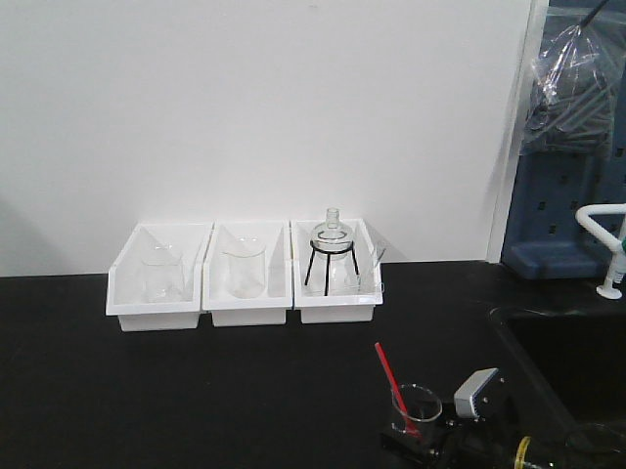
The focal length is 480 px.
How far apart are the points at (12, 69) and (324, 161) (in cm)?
58.8
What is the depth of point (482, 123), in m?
0.96
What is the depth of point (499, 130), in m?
0.98
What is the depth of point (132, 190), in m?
0.97
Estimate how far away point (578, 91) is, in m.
0.88
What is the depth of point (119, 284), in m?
0.84
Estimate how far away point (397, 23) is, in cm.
87.7
